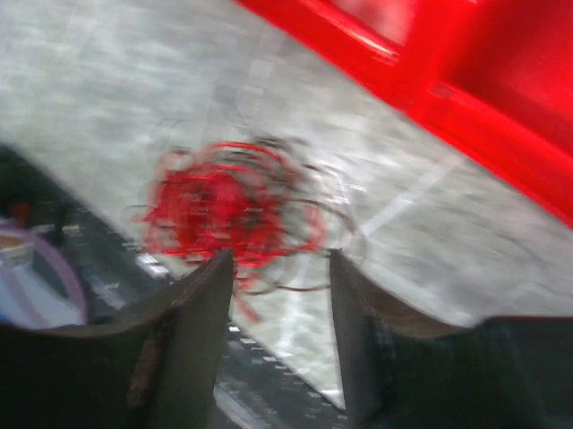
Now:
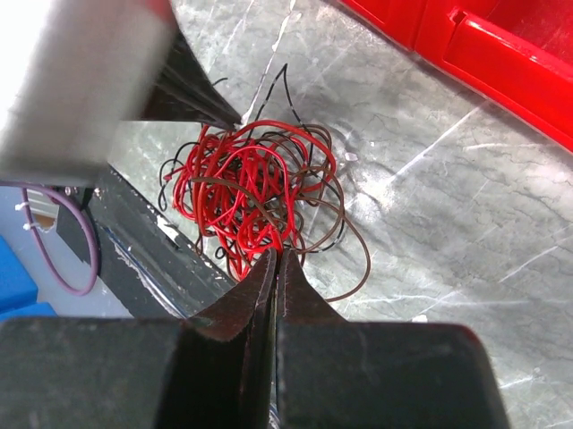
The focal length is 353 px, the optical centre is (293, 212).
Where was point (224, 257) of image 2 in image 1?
hidden
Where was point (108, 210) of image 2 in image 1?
[87, 247]
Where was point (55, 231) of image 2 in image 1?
[32, 268]
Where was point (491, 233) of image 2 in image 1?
[475, 272]
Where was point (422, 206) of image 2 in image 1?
[408, 247]
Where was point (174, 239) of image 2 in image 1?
[164, 276]
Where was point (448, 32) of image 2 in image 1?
[434, 104]
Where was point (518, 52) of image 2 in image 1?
[501, 127]
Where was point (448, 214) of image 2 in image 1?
[435, 254]
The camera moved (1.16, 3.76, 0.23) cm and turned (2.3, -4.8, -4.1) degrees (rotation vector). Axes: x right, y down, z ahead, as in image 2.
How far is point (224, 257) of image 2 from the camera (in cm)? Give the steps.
Same point in image 1: hidden, so can't triangulate
Estimated depth ≈ 28.4 cm
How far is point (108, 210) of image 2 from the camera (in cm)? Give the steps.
Same point in image 1: (87, 247)
Lens distortion: small
Without the rotation = (87, 247) rotated by (-2.3, 4.8, 4.1) degrees = (122, 246)
Disparity in y = 246 - 210 = 36 px
Pixels from centre = 246 - 212 = 34 px
Depth = (focal length · move down - pixels from centre · move ahead) / disparity = (353 · 3.76 - 34 · 0.23) / 36 = (1327.28 - 7.82) / 36 = 1319.46 / 36 = 36.7 cm
